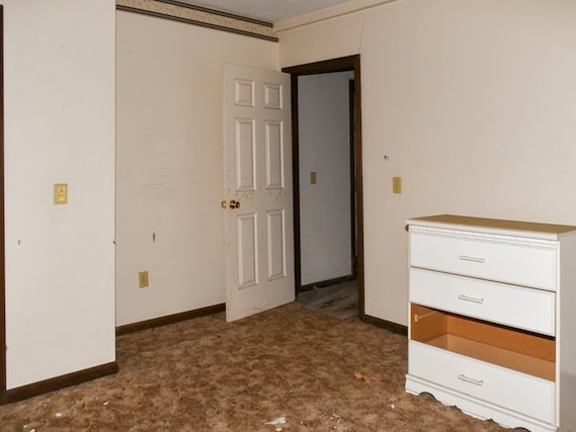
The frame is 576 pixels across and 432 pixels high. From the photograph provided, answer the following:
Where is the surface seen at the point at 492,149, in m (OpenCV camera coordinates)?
(1.19, -0.39, 3.04)

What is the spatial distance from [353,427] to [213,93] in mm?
2731

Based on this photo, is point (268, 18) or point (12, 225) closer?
point (12, 225)

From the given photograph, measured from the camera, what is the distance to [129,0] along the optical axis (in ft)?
11.7

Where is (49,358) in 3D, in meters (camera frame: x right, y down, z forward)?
(-1.24, 0.74, 2.72)

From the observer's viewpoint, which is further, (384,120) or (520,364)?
(384,120)

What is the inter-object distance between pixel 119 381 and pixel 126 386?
8 centimetres

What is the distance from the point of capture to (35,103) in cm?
260

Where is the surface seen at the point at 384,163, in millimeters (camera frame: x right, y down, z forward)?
(677, -371, 3669)

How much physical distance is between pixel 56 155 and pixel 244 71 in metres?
1.73

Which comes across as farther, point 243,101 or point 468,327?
point 243,101

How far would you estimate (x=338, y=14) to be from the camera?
3890mm

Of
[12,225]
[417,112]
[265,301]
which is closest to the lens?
[12,225]

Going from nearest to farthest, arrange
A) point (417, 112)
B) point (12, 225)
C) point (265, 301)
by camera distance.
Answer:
point (12, 225), point (417, 112), point (265, 301)

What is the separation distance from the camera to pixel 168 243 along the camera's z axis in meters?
3.86

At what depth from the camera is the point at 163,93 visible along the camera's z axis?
3.77 m

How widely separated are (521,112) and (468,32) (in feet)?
2.02

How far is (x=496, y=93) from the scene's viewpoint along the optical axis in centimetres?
300

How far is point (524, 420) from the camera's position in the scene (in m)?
2.26

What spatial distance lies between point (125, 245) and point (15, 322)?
43.9 inches

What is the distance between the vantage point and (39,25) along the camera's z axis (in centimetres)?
259

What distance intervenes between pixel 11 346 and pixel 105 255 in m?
0.63

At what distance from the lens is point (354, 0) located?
148 inches
